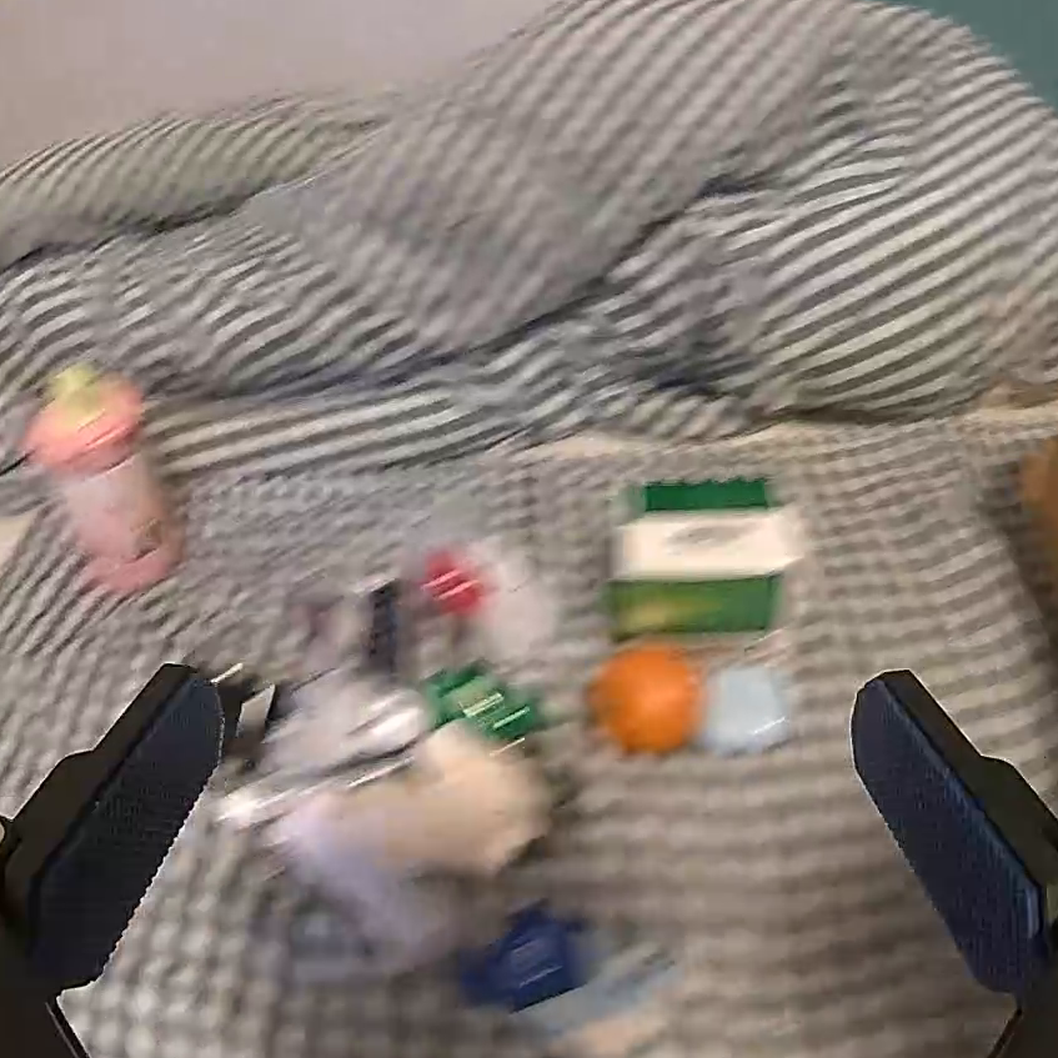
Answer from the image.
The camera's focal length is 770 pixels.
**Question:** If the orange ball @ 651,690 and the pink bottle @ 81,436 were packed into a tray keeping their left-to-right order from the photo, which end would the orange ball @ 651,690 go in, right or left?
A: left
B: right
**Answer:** B

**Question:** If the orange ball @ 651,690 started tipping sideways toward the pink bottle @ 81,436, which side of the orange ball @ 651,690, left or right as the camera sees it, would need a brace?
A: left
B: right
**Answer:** A

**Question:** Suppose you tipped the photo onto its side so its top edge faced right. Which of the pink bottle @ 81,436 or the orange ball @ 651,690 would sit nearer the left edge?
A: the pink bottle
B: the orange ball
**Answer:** B

